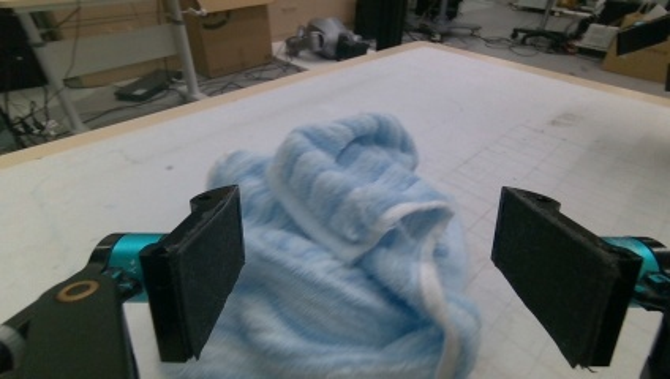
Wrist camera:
I need to know if the spot at pixel (x=629, y=261) is closer than 4 centimeters to the camera. Return JSON.
=> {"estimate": false}
how far between the spot at pixel (x=19, y=196) and the spot at pixel (x=558, y=277)
(Unit: cm) Return JSON.
=> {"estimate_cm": 35.2}
Check the photo: how much farther is the spot at pixel (x=541, y=105) than the spot at pixel (x=19, y=196)? (Unit: cm) Return JSON.
=> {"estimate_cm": 16.1}
